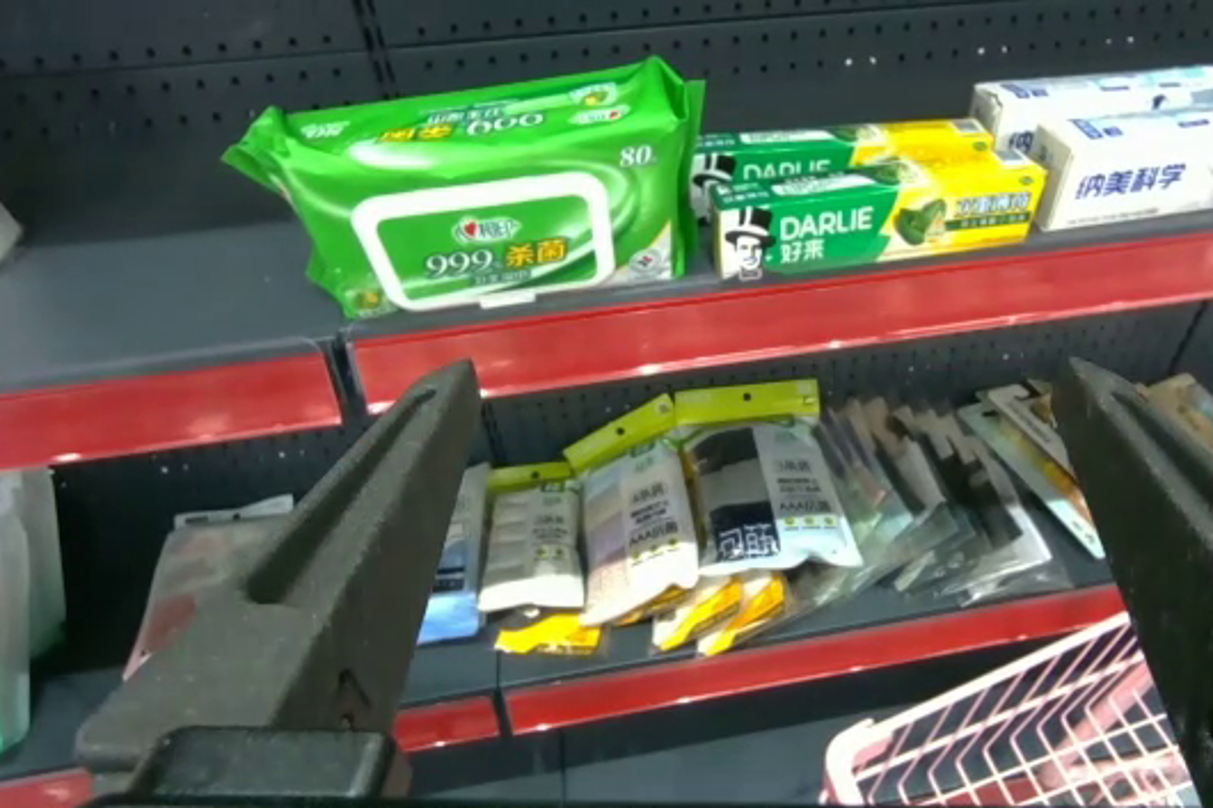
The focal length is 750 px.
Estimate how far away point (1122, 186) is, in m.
0.473
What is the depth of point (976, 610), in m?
0.943
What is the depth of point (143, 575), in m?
0.769
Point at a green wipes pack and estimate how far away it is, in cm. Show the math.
Location: (490, 195)
Edge pixels: (297, 217), (687, 165)
Apparent size = √((687 − 297)² + (217 − 165)²) = 393 px
Actual size ≈ 18.6 cm
Depth = focal length × actual size / apparent size = 750 × 18.6 / 393 = 35.5 cm
